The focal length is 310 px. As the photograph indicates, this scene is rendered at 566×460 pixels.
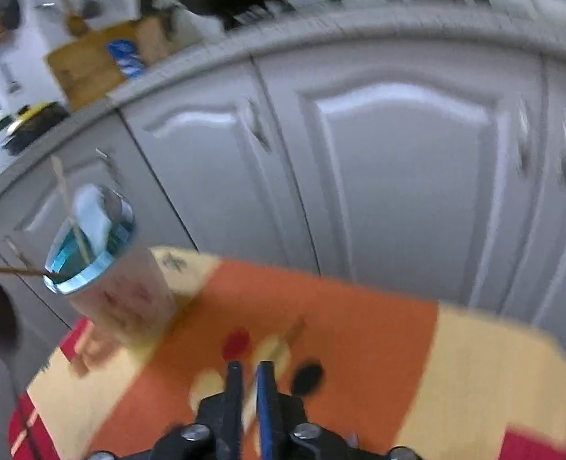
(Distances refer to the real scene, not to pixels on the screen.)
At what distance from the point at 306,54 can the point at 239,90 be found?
15.3cm

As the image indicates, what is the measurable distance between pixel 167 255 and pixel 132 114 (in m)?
0.48

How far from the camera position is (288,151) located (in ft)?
1.88

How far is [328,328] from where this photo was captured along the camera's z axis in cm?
26.6

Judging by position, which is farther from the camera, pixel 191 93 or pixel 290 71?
pixel 191 93

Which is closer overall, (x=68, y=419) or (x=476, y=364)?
(x=476, y=364)

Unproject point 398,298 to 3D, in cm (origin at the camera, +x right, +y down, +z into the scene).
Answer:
(11.0, 6.0, 27.2)

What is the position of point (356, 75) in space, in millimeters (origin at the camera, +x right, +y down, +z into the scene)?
(113, -233, 411)

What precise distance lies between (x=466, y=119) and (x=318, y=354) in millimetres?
375

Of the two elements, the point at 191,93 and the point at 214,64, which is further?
the point at 191,93

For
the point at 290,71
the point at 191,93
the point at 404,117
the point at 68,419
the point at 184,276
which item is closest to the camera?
the point at 68,419

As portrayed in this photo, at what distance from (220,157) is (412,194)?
0.41 meters

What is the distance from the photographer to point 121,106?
27.11 inches

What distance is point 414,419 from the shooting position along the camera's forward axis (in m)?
0.18

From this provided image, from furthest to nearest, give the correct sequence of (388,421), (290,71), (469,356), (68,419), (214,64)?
(214,64) > (290,71) > (68,419) > (469,356) > (388,421)

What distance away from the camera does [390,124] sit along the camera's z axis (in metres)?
0.44

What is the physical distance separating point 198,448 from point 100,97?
114.4cm

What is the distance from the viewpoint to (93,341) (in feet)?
1.08

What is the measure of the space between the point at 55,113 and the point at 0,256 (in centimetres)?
57.2

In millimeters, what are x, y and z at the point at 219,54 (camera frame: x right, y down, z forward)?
(-95, -307, 461)

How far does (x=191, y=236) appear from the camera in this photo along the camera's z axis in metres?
0.97

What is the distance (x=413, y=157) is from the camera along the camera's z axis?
44.9 cm

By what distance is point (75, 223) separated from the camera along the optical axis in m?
0.30
